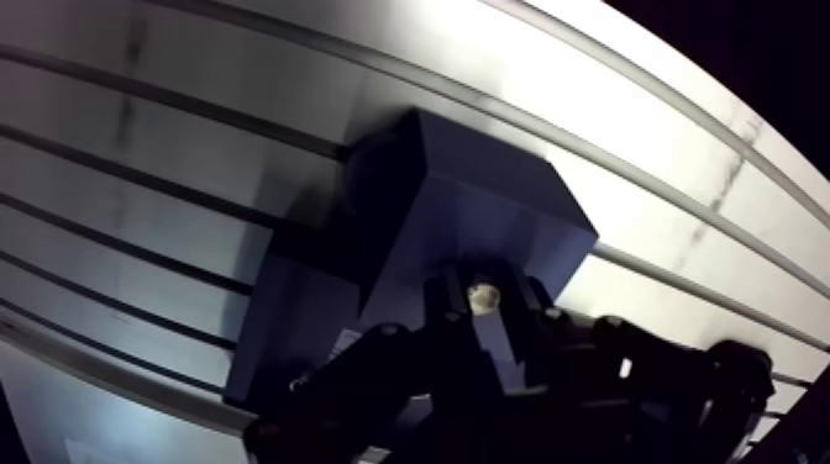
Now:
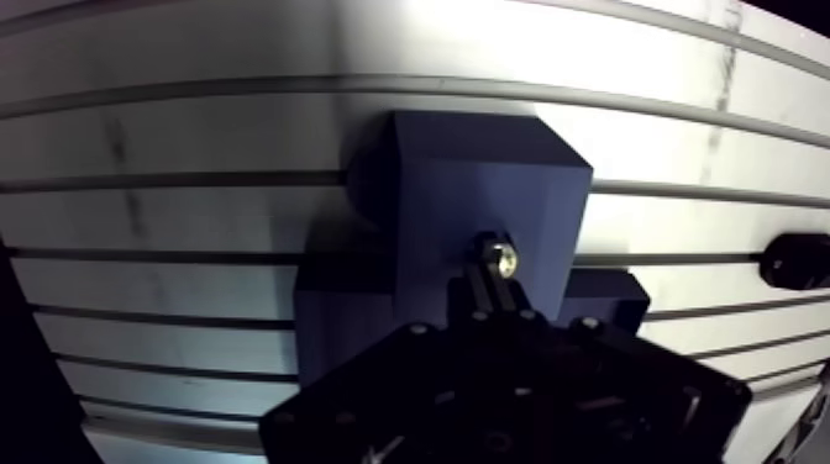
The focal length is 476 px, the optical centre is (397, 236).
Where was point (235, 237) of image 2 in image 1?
[219, 180]
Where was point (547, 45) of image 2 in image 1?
[584, 97]
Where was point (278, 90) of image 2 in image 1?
[319, 49]
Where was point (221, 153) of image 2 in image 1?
[238, 91]
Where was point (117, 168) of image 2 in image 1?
[127, 70]
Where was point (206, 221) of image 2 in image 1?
[196, 154]
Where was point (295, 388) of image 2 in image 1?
[222, 353]
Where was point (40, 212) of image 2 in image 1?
[26, 89]
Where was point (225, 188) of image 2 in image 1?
[228, 127]
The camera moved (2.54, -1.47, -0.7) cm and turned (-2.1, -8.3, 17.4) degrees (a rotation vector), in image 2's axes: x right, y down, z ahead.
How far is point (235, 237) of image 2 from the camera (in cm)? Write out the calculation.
Match in image 1: (219, 180)
Lens distortion: too large to triangulate
Depth by eye ≈ 25.7 cm
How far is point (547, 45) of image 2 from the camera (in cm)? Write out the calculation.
Match in image 1: (584, 97)
Lens distortion: too large to triangulate
Depth by eye ≈ 21.1 cm
